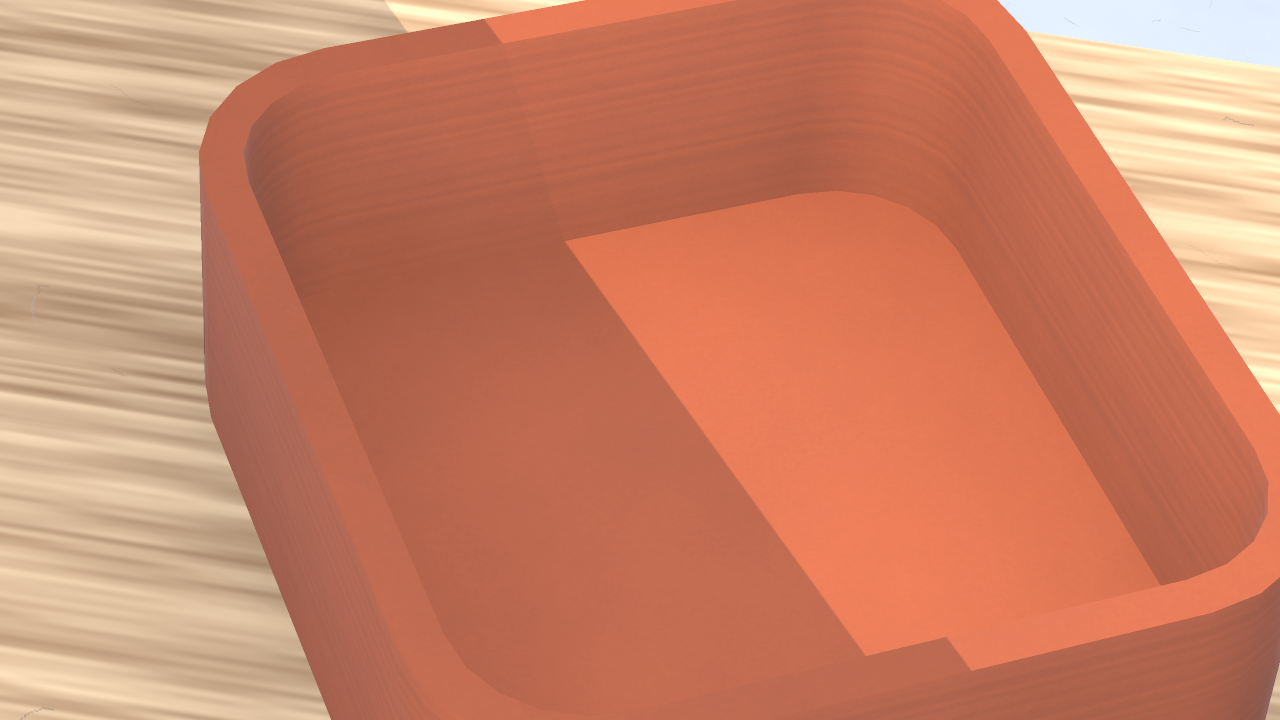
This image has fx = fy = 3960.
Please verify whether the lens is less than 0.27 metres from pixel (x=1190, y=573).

no

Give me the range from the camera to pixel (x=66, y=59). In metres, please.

0.641 metres

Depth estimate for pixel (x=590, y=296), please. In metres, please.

0.604 metres

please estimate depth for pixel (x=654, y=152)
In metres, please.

0.606 metres

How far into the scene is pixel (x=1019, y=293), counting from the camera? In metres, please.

0.595 metres

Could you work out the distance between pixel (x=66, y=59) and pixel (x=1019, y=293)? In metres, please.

0.161 metres

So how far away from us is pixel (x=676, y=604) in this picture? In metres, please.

0.559 metres

